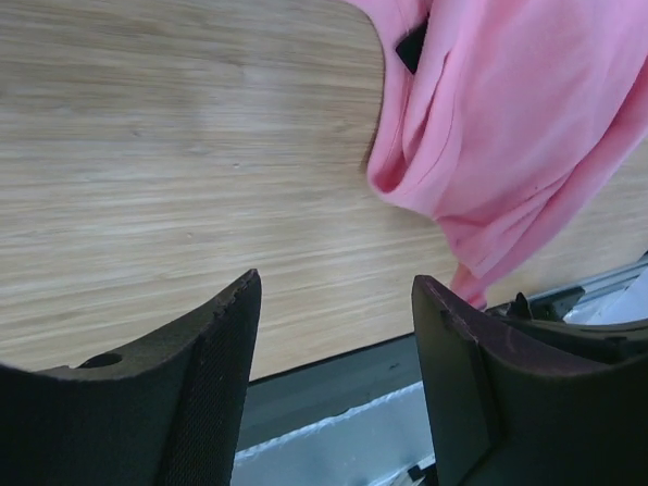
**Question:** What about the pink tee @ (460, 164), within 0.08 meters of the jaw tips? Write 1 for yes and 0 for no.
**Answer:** 0

